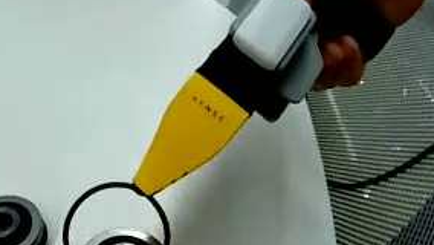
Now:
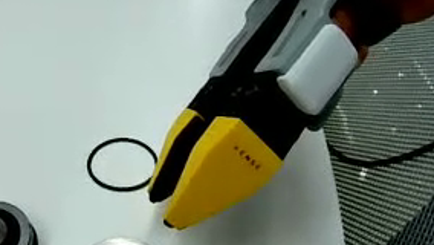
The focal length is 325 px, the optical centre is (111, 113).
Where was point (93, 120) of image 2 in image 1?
[99, 125]
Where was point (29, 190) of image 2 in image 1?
[39, 187]
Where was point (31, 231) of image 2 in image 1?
[41, 221]
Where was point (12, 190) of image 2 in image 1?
[23, 187]
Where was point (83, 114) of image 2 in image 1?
[89, 120]
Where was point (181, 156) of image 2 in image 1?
moved
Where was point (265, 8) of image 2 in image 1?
moved
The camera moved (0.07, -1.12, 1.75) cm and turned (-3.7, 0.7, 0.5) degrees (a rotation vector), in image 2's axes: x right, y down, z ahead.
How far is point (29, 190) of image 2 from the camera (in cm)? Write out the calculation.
Match in image 1: (39, 187)
Lens distortion: small
Corrected for the turn = (39, 187) rotated by (3.7, -0.7, -0.5) degrees = (36, 166)
Disparity in y = 166 - 190 = -24 px
Pixels from centre = 166 - 113 = 53 px
Depth = (focal length * move down - pixels from centre * move ahead) / disparity = (325 * (-1.12) - 53 * 1.75) / (-24) = (-364 - 92.75) / (-24) = -456.75 / (-24) = 19.0 cm
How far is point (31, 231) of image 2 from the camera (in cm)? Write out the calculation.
Match in image 1: (41, 221)
Lens distortion: too large to triangulate
Depth by eye ~ 14.5 cm
